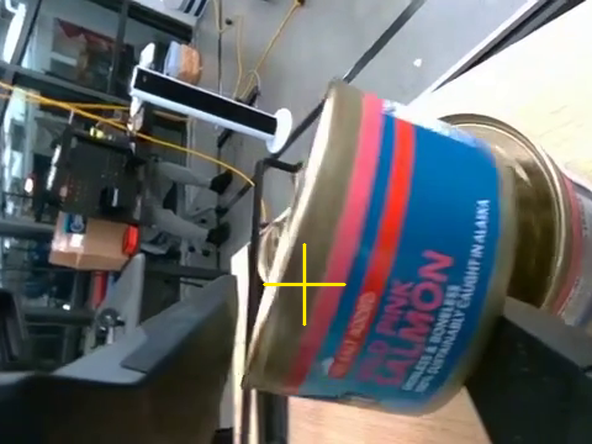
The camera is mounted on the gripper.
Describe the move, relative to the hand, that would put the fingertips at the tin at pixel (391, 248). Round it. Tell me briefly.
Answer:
1 cm right, 3 cm up and 3 cm back, relative to the hand.
